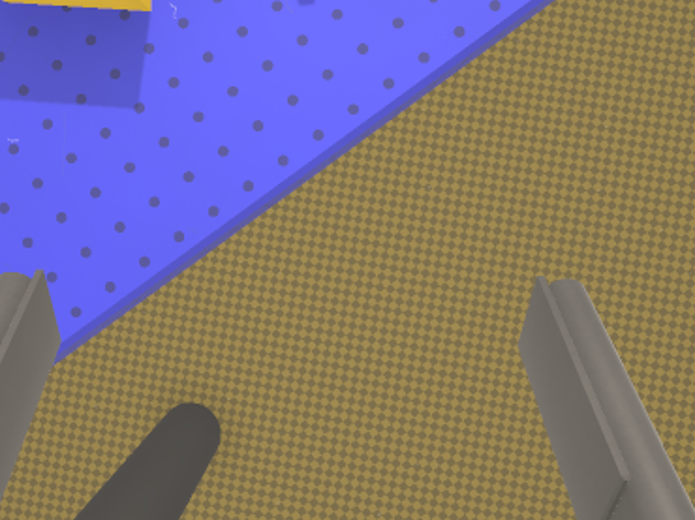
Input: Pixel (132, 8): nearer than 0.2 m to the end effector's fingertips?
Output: Yes.
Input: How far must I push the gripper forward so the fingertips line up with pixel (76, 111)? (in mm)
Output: Approx. 91 mm.
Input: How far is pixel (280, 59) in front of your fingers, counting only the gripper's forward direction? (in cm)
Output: Looks like 9.6 cm.
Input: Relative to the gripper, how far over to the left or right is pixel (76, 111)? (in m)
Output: Close to 0.061 m left.
